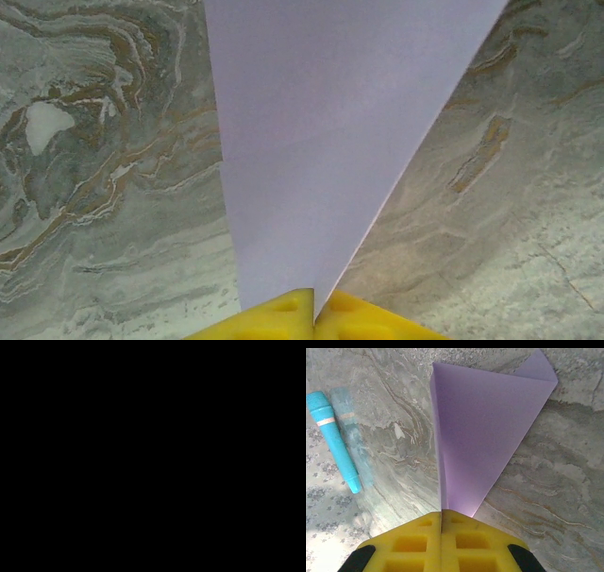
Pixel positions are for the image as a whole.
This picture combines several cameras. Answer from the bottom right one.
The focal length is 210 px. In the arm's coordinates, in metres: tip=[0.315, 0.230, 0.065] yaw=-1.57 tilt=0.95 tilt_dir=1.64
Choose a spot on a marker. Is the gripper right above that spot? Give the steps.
Marker: pixel (333, 441)
Going straight down, the gripper lands at: (512, 478)
Error right in the picture ≈ -0.408 m
Error up in the picture ≈ -0.140 m, ignoring height (the point only appears above the landing spot because of the viewpoint)
Picture right, in the arm's axes = (cos(yaw), sin(yaw)) = (cos(-1.57), sin(-1.57)) = (0.001, -1.000)
Picture up, in the arm's axes = (-sin(yaw), cos(yaw)) = (1.000, 0.001)
Move = error right · picture right + error up · picture up = -0.408 · (0.001, -1.000) + (-0.140) · (1.000, 0.001) = (-0.140, 0.408) m
New position = tip + move = (0.315, 0.230) + (-0.140, 0.408) = (0.175, 0.638) m
Length of the move = √((-0.140)² + 0.408²) = 0.431 m
Lined up (within 0.02 m)? 0.431 ≥ 0.02, so no
